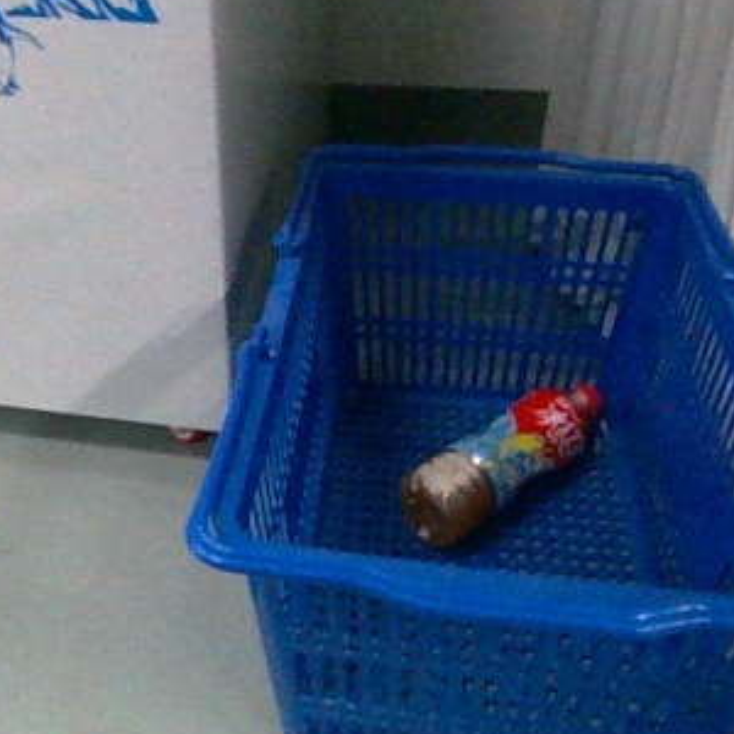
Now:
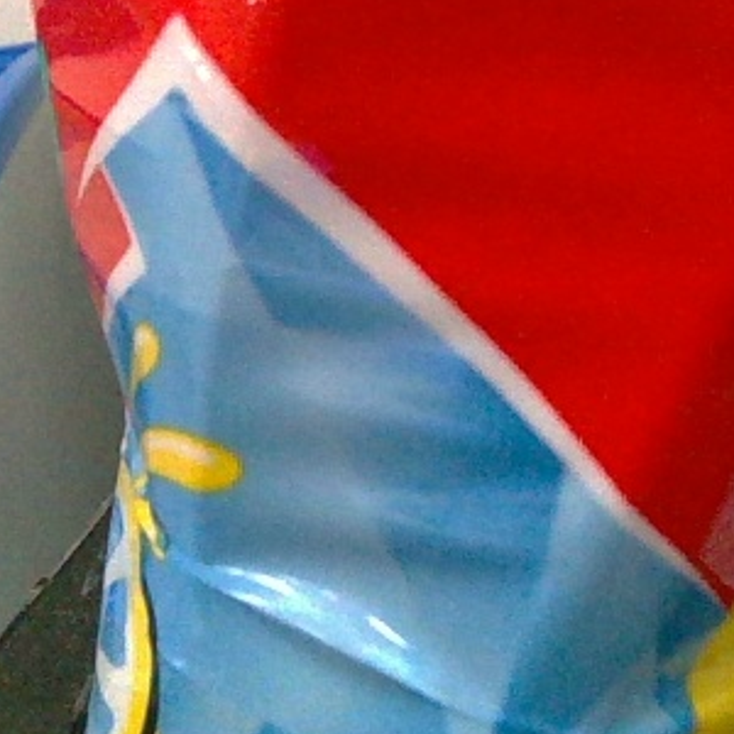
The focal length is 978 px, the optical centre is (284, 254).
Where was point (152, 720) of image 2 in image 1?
moved
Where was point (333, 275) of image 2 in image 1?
out of view
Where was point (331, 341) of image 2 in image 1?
out of view
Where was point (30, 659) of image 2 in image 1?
on the gripper
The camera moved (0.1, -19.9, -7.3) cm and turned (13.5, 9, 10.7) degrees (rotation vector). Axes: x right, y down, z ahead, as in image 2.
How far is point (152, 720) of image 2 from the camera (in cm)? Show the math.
Same point in image 1: it moved, so can't triangulate
Estimated depth ≈ 6.3 cm
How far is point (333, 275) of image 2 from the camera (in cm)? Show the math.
Same point in image 1: out of view, so can't triangulate
Estimated depth ≈ 6.0 cm
